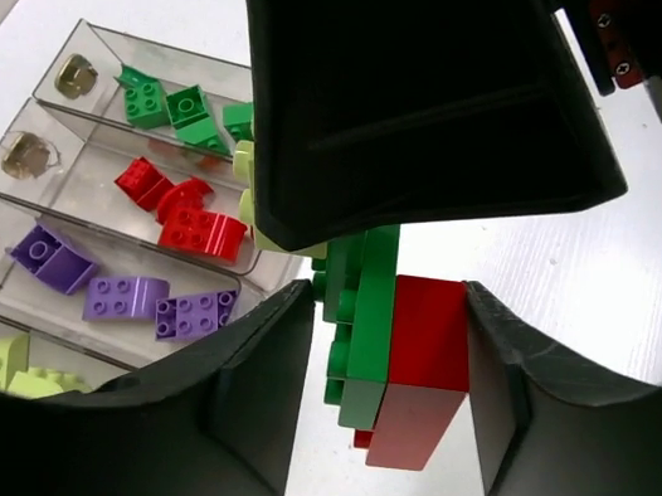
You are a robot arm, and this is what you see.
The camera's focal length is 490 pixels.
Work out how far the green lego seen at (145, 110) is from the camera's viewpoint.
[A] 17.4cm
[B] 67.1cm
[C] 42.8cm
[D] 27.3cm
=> [C] 42.8cm
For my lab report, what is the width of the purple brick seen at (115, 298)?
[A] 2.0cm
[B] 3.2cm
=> [B] 3.2cm
